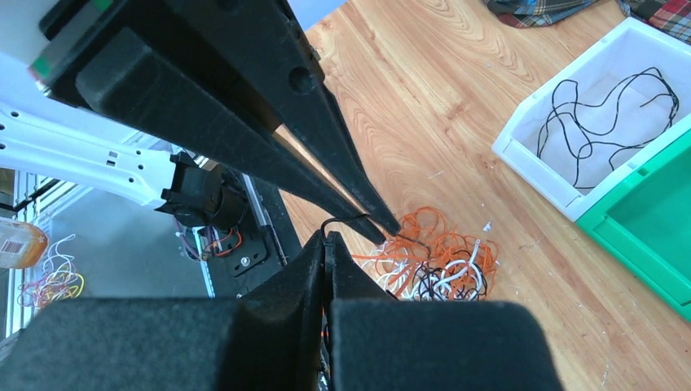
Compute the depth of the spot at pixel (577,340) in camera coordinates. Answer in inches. 13.8 in
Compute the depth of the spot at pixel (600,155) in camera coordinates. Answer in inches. 15.6 in
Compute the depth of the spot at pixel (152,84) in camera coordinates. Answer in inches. 3.5 in
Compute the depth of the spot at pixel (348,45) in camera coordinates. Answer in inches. 23.7 in
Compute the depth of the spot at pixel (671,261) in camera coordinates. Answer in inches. 13.5 in
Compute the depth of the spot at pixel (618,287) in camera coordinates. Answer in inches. 13.9 in
